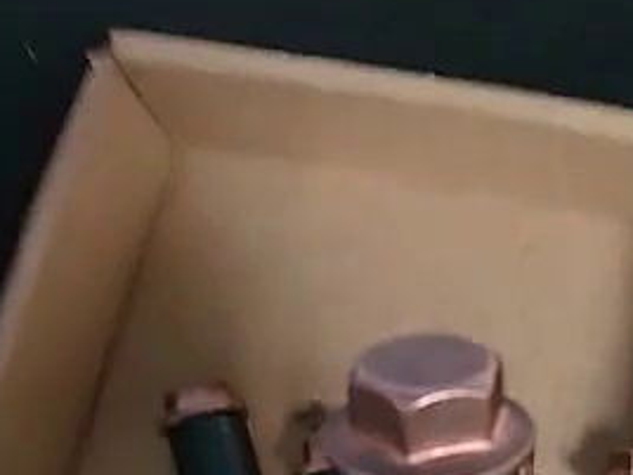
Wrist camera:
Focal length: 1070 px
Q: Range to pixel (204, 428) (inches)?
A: 9.6 inches
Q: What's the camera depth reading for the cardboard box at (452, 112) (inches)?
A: 8.9 inches
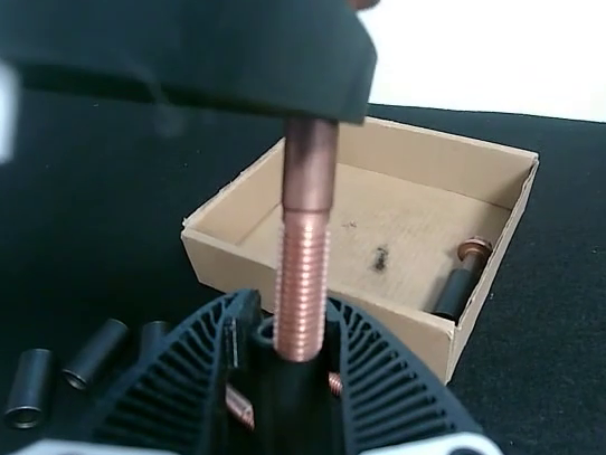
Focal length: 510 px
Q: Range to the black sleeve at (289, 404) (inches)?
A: 4.5 inches
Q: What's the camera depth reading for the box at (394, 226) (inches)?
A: 12.7 inches
